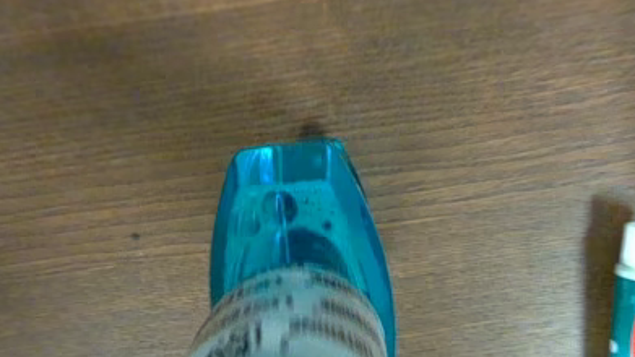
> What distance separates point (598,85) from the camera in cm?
~22.8 cm.
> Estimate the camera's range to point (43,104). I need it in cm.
~24.2 cm.
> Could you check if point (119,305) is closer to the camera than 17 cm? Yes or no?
No.
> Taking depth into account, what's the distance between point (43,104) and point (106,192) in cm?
~4.7 cm.
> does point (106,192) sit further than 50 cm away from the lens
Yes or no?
No.
